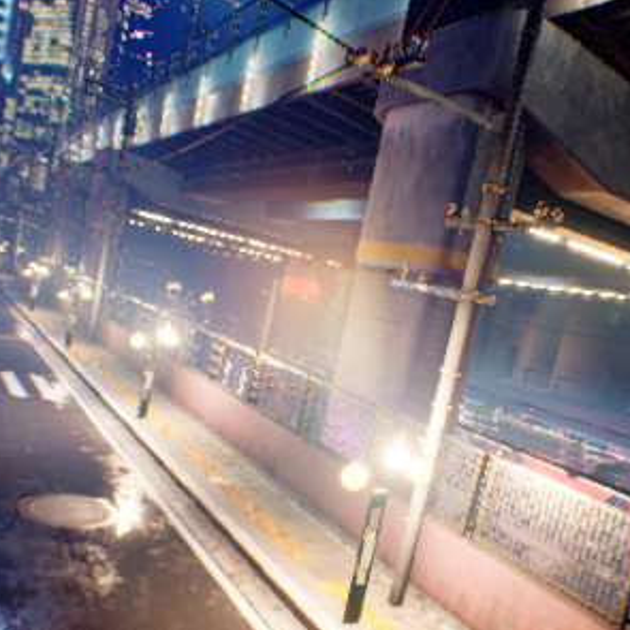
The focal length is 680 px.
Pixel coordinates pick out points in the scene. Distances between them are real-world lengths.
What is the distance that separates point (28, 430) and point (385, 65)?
35.6ft

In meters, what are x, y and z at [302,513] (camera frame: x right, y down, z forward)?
(-0.20, 3.51, 11.64)

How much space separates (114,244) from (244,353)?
1141 centimetres

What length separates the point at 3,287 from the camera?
46.2 meters

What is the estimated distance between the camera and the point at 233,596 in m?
8.42

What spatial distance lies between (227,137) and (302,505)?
2082 centimetres

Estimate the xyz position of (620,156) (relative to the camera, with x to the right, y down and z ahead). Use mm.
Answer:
(6180, -3097, 13764)

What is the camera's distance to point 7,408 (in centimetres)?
1584

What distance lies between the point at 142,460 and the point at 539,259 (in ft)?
99.3

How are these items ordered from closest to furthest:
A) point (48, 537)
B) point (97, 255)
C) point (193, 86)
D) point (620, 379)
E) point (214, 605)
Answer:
point (214, 605), point (48, 537), point (193, 86), point (97, 255), point (620, 379)

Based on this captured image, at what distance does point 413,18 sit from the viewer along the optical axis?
49.4 feet

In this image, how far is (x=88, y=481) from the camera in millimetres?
11880

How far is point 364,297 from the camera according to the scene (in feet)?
48.9

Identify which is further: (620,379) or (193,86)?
(620,379)

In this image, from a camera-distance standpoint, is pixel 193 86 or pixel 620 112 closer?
pixel 620 112

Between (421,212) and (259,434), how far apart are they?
5.63 meters

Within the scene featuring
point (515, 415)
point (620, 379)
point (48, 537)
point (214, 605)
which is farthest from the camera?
point (620, 379)

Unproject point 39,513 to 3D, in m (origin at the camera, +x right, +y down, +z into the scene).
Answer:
(-3.97, 2.95, 10.04)

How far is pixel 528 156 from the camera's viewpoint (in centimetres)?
1403

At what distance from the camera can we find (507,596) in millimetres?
7697

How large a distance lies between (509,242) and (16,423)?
1229 inches

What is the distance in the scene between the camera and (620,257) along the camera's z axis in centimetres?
1704

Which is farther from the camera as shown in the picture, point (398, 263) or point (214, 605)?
point (398, 263)
